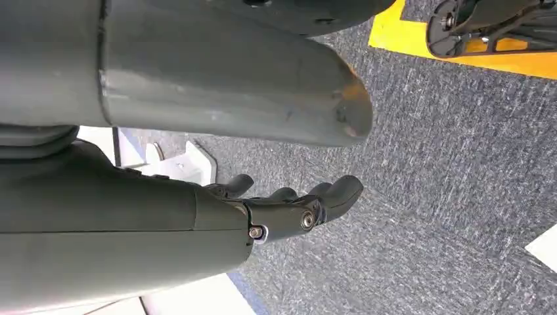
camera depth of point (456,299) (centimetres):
54.4
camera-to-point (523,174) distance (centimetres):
44.5
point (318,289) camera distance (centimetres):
84.0
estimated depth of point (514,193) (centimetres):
45.6
